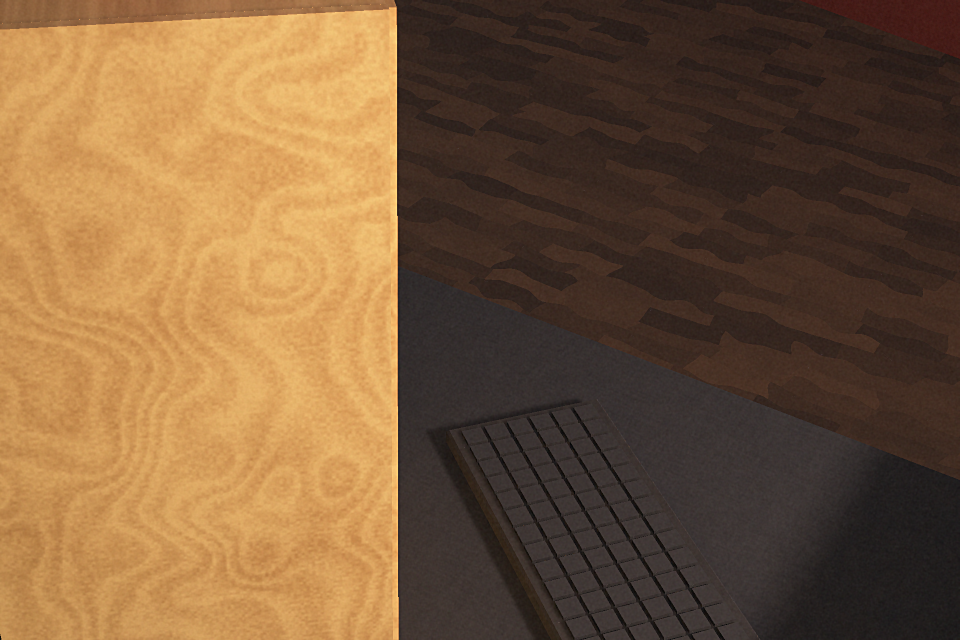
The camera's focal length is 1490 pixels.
Measured from the camera, point (x=53, y=622) is 78.2 centimeters away.
Measured from the camera, point (x=181, y=355) is 69.9 centimeters away.
Measured from the camera, point (x=892, y=350) is 289.7 centimeters away.
Measured from the camera, point (x=687, y=123) is 363.0 centimeters away.
Measured from the camera, point (x=74, y=616) is 78.3 centimeters away.
